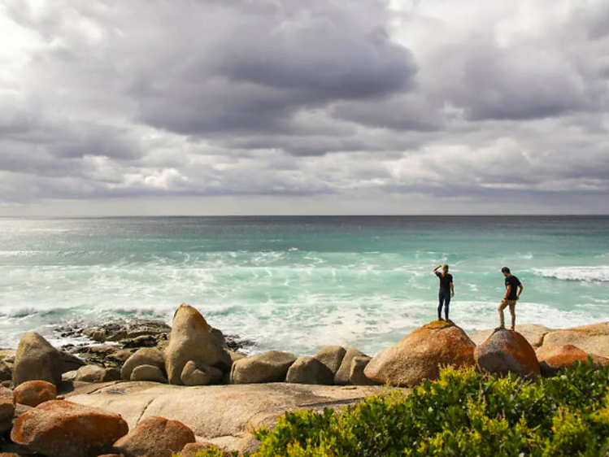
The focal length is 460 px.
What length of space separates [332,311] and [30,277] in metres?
26.2

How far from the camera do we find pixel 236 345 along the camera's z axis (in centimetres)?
1959

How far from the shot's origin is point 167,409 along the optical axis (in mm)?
10415

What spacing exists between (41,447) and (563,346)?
1149 centimetres

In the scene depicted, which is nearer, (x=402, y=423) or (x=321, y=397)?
(x=402, y=423)

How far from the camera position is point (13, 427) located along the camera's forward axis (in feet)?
26.1

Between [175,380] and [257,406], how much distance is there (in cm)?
570

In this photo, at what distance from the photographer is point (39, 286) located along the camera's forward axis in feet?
107

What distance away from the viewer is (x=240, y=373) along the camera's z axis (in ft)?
44.3

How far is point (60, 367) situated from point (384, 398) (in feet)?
39.0

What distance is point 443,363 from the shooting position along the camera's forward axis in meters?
11.1

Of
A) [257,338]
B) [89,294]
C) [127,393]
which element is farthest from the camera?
[89,294]

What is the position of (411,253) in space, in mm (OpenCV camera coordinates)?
(12546, 2943, 54176)

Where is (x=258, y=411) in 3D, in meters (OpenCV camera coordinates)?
(-0.95, 3.81, 9.58)

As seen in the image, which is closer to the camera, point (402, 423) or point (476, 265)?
point (402, 423)

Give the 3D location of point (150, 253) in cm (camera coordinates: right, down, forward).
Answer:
(-1890, 307, 5658)

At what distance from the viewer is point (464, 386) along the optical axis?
21.7 feet

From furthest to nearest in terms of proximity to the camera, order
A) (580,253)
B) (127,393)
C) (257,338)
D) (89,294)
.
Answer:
(580,253)
(89,294)
(257,338)
(127,393)

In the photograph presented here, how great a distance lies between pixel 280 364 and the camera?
1348 cm

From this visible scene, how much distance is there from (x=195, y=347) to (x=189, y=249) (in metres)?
48.4

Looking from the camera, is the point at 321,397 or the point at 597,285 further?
the point at 597,285

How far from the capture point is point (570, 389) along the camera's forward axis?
6418 millimetres

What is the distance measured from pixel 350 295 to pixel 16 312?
18944 mm
